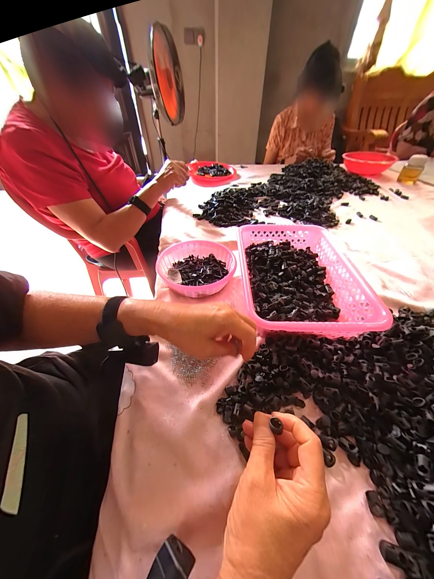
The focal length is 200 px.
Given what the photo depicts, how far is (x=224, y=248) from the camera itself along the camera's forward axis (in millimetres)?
479

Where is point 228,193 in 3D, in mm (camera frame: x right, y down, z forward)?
(42, -349, 735)

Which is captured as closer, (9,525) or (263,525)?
(263,525)

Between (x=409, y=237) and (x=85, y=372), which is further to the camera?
(x=409, y=237)

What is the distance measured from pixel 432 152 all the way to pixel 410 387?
1.795m

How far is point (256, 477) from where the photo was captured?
17.1 cm

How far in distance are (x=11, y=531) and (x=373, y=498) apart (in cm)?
37.0

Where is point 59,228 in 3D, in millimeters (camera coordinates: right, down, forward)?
(-477, -183, 612)

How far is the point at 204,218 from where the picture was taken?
2.247 ft

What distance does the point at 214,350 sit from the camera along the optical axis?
250mm

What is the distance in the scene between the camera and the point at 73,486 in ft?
0.784

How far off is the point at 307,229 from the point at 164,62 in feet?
5.084

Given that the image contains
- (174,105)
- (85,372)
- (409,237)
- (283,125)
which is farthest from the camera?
(174,105)

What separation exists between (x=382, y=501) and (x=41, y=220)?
89.7 cm

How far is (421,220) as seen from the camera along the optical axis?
0.673 m

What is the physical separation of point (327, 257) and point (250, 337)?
1.029ft

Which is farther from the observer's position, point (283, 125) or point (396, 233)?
point (283, 125)

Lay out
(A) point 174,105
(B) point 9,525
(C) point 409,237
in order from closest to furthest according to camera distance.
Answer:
(B) point 9,525 < (C) point 409,237 < (A) point 174,105

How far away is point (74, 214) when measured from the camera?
533mm

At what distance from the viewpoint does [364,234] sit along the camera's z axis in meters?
0.614

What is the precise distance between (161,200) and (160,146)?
1.105m

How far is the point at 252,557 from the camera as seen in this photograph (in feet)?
0.467

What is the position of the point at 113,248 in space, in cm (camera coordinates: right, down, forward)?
(-30.6, -12.0, 60.0)
